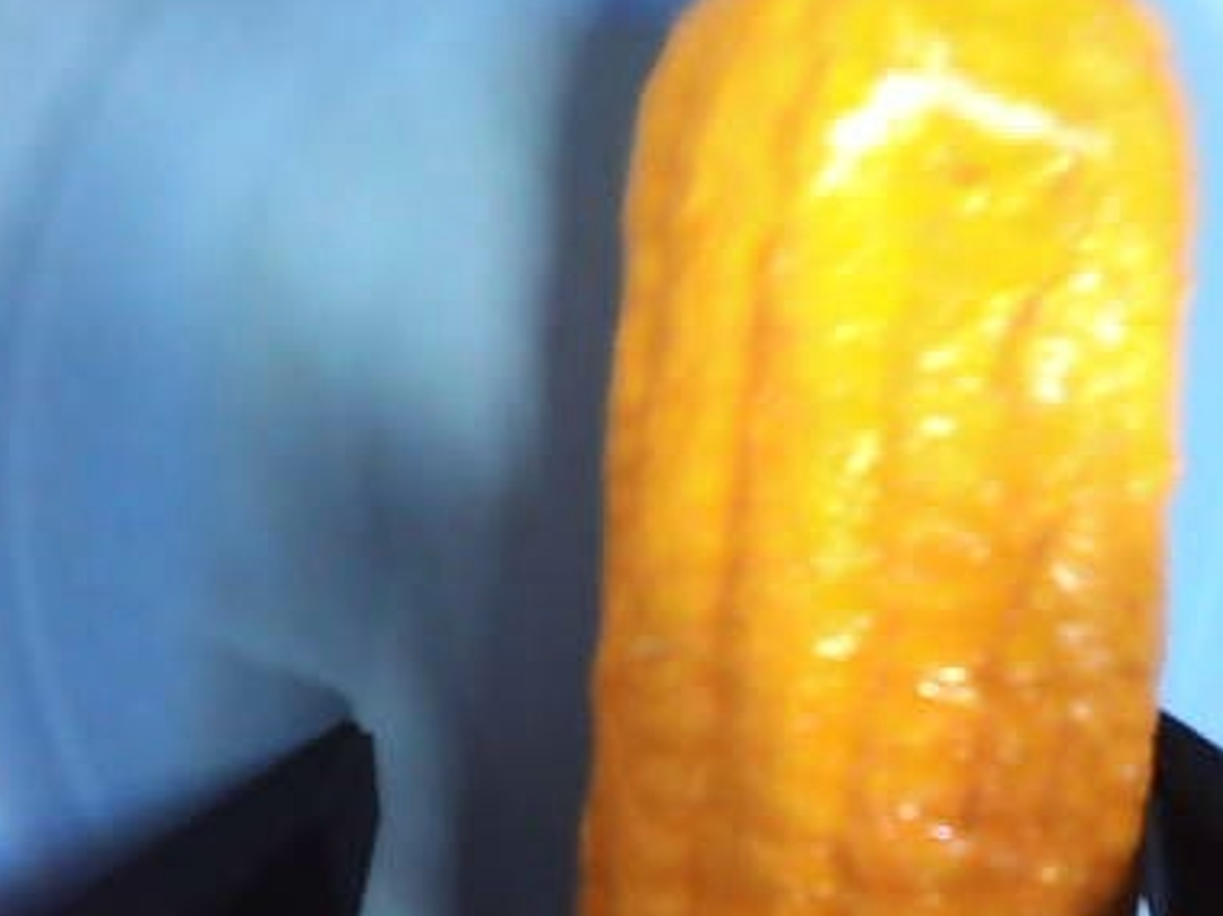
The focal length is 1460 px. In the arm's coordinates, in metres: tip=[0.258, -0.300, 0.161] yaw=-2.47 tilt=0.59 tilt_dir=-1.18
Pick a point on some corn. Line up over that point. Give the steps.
Corn: pixel (879, 601)
Going straight down, the gripper lands at: (768, 757)
Error right in the image: about 0.004 m
Error up in the image: about 0.011 m
Image right, in the arm's axes = (cos(yaw), sin(yaw)) = (cos(-2.47), sin(-2.47)) = (-0.783, -0.622)
Image up, in the arm's axes = (-sin(yaw), cos(yaw)) = (0.622, -0.783)
Move = error right * image right + error up * image up = 0.004 * (-0.783, -0.622) + 0.011 * (0.622, -0.783) = (0.004, -0.011) m
New position = tip + move = (0.258, -0.300) + (0.004, -0.011) = (0.262, -0.311) m
Length of the move = sqrt(0.004^2 + (-0.011)^2) = 0.012 m
Lined up before the move (within 0.02 m)? 0.012 < 0.02, so yes
